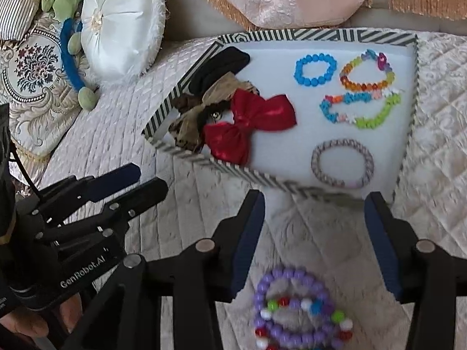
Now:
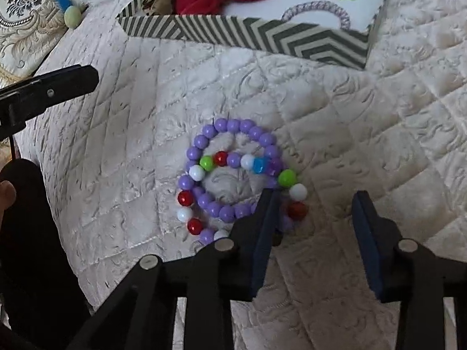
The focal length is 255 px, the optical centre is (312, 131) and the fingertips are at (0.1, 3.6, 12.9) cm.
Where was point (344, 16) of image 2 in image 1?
[368, 158]
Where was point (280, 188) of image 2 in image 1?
[333, 323]
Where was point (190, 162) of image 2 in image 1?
[258, 304]
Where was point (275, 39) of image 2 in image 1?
[312, 195]
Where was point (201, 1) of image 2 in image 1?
[229, 135]
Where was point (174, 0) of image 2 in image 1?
[201, 129]
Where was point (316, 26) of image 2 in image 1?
[348, 194]
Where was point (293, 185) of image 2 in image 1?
[343, 320]
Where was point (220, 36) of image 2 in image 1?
[256, 180]
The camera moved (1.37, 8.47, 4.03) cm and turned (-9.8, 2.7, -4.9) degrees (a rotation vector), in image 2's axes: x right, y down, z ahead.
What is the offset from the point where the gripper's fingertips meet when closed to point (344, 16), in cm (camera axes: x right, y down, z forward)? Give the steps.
In image 1: (368, 158)
Lens distortion: too large to triangulate
Depth ≈ 19.9 cm
Right of the camera ≈ 2.7 cm
Down from the camera ≈ -9.8 cm
From the fingertips = (right, down, depth) - fingertips = (2.7, -9.8, 19.9) - (0.1, 3.6, 12.9) = (2.6, -13.4, 7.0) cm
Would the fingertips close on that exact spot? no
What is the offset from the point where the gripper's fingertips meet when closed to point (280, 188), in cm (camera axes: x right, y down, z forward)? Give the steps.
In image 1: (333, 323)
Lens distortion: too large to triangulate
Depth ≈ 13.1 cm
Right of the camera = (x - centre x) * depth / focal length = (280 - 312) * 13.1 / 255 = -1.6 cm
Down from the camera = (y - centre y) * depth / focal length = (188 - 131) * 13.1 / 255 = 2.9 cm
From the fingertips = (right, down, depth) - fingertips = (-1.6, 2.9, 13.1) - (0.1, 3.6, 12.9) = (-1.7, -0.7, 0.2) cm
Would the fingertips close on that exact spot? yes
